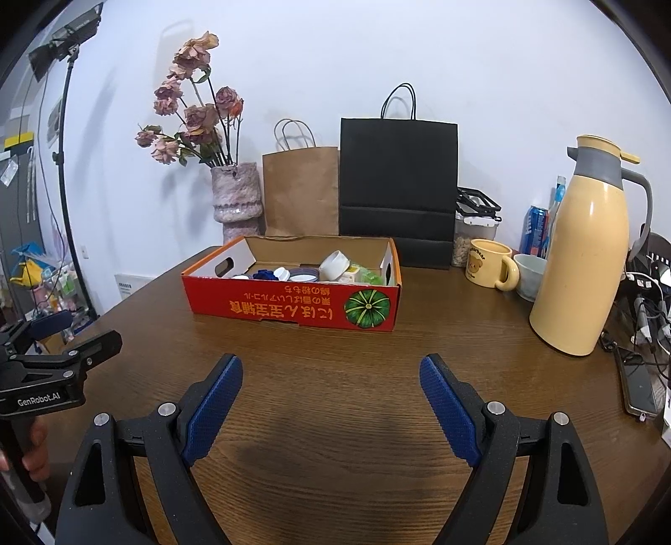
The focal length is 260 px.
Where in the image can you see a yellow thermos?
[585,251]

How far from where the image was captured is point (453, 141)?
425 mm

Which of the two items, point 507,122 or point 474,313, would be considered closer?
point 474,313

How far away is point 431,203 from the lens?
49.3 cm

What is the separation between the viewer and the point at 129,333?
0.323 m

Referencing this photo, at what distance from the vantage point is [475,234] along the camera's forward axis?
1.657 feet

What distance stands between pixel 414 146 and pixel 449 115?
0.182 m

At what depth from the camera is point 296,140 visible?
594 millimetres

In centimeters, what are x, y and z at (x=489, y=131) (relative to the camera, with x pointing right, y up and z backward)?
(39.7, 38.4, -47.6)

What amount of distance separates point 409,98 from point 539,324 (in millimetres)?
569

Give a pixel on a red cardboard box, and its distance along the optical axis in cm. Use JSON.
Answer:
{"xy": [293, 303], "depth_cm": 34.0}

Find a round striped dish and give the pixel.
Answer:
(304,275)

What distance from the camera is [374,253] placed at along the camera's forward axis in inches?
20.55

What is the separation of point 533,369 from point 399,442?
0.209 m

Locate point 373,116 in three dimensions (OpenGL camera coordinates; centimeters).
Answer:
(10.1, 41.0, -53.0)

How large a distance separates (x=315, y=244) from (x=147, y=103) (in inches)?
34.67

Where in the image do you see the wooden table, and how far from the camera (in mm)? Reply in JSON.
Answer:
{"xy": [335, 402], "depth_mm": 236}

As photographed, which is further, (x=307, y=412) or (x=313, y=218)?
(x=313, y=218)

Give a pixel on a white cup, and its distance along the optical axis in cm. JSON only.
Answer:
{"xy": [334, 263], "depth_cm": 39.8}

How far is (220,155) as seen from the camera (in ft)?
1.732

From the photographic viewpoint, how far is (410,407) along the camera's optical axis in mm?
224

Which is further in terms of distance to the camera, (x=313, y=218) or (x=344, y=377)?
(x=313, y=218)

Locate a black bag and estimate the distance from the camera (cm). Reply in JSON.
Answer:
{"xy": [399, 188], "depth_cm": 49.9}
